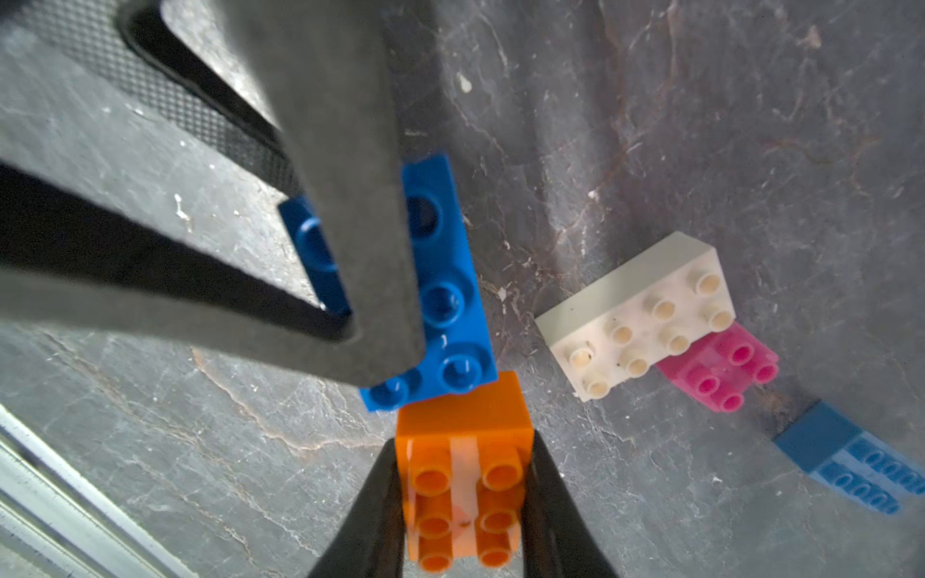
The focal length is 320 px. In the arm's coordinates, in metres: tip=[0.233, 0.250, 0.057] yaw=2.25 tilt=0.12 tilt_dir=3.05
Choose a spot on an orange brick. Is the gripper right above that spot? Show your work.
Orange brick: pixel (466, 480)
Spot straight below the gripper: (457, 464)
Offset right in the image ≈ 0.002 m
Offset up in the image ≈ 0.005 m (measured in the arm's xy plane; from this camera angle, the point appears below the landing spot)
Image right, in the arm's axes = (cos(yaw), sin(yaw)) = (cos(2.25), sin(2.25)) = (-0.628, 0.778)
Image up, in the arm's axes = (-sin(yaw), cos(yaw)) = (-0.778, -0.628)
Move = offset right × image right + offset up × image up = 0.002 × (-0.628, 0.778) + 0.005 × (-0.778, -0.628) = (-0.005, -0.002) m
Target = tip + move = (0.233, 0.250) + (-0.005, -0.002) = (0.228, 0.248) m
Length of the move = √((-0.005)² + (-0.002)²) = 0.005 m
Lined up (within 0.02 m)? 0.005 < 0.02, so yes
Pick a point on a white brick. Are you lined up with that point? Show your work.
White brick: pixel (641, 309)
Spot straight below the gripper: (457, 464)
Offset right in the image ≈ 0.070 m
Offset up in the image ≈ 0.030 m
Image right, in the arm's axes = (cos(yaw), sin(yaw)) = (cos(2.25), sin(2.25)) = (-0.628, 0.778)
Image up, in the arm's axes = (-sin(yaw), cos(yaw)) = (-0.778, -0.628)
Move = offset right × image right + offset up × image up = 0.070 × (-0.628, 0.778) + 0.030 × (-0.778, -0.628) = (-0.067, 0.036) m
Target = tip + move = (0.233, 0.250) + (-0.067, 0.036) = (0.166, 0.286) m
Length of the move = √((-0.067)² + 0.036²) = 0.076 m
Lined up (within 0.02 m)? 0.076 ≥ 0.02, so no
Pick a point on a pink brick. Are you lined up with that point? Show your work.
Pink brick: pixel (720, 371)
Spot straight below the gripper: (457, 464)
Offset right in the image ≈ 0.112 m
Offset up in the image ≈ 0.001 m
Image right, in the arm's axes = (cos(yaw), sin(yaw)) = (cos(2.25), sin(2.25)) = (-0.628, 0.778)
Image up, in the arm's axes = (-sin(yaw), cos(yaw)) = (-0.778, -0.628)
Move = offset right × image right + offset up × image up = 0.112 × (-0.628, 0.778) + 0.001 × (-0.778, -0.628) = (-0.071, 0.087) m
Target = tip + move = (0.233, 0.250) + (-0.071, 0.087) = (0.162, 0.337) m
Length of the move = √((-0.071)² + 0.087²) = 0.112 m
Lined up (within 0.02 m)? 0.112 ≥ 0.02, so no
